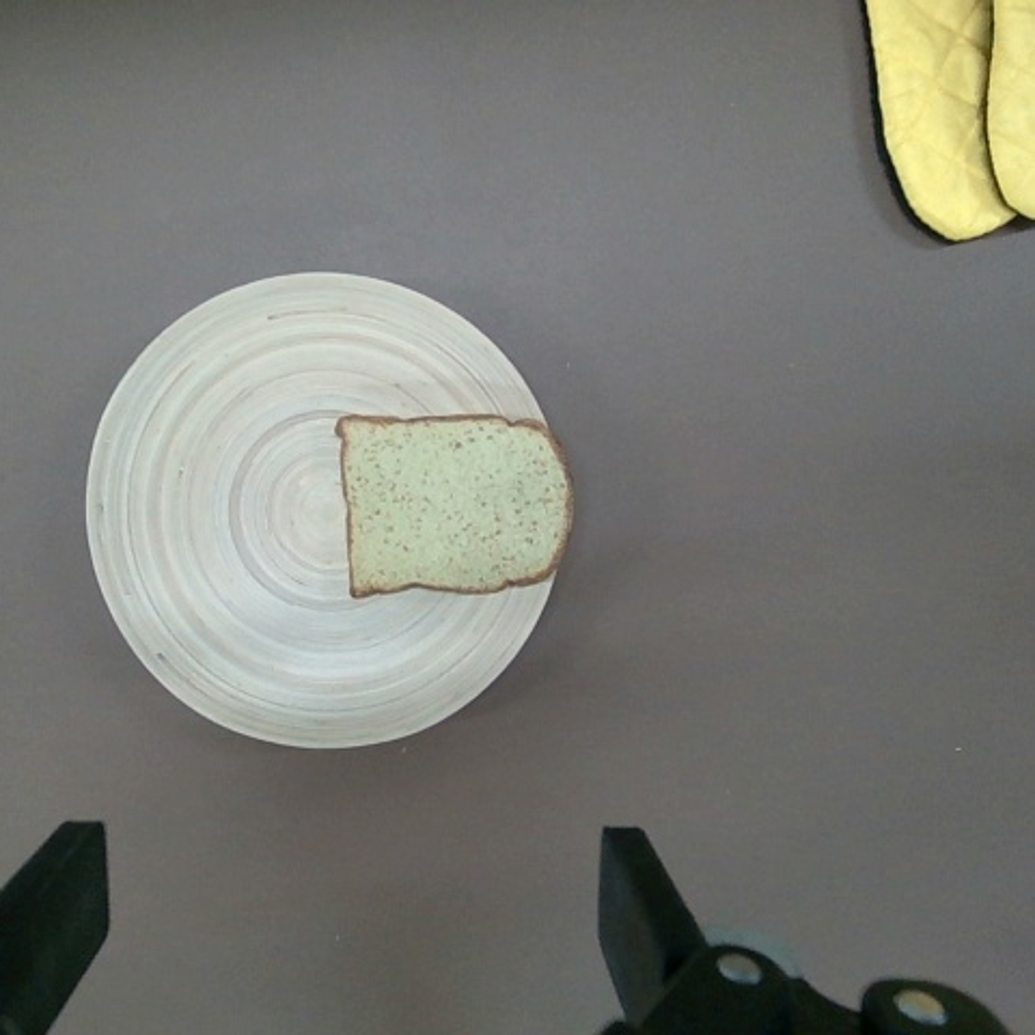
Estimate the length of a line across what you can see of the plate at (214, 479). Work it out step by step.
Physical span ≈ 30.1 cm
Opposite edges: (304, 274), (327, 748)
Span in pixels = sqrt((327 - 304)^2 + (748 - 274)^2) = 475 px
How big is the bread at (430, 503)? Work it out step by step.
Physical span ≈ 13.9 cm
Opposite edges: (348, 506), (572, 499)
Span in pixels = sqrt((572 - 348)^2 + (506 - 499)^2) = 224 px
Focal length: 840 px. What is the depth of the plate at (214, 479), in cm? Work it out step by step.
Depth = focal length * physical span / span in pixels = 840 * 30.1 / 475 = 53.2 cm
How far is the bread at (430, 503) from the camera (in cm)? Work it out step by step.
Depth = focal length * physical span / span in pixels = 840 * 13.9 / 224 = 52.1 cm
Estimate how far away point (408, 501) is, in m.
0.52
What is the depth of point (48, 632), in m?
0.56
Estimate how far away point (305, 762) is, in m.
0.58
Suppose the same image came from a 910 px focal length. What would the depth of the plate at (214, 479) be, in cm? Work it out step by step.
Depth = focal length * physical span / span in pixels = 910 * 30.1 / 475 = 57.7 cm
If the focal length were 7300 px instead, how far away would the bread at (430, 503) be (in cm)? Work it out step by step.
Depth = focal length * physical span / span in pixels = 7300 * 13.9 / 224 = 453.0 cm
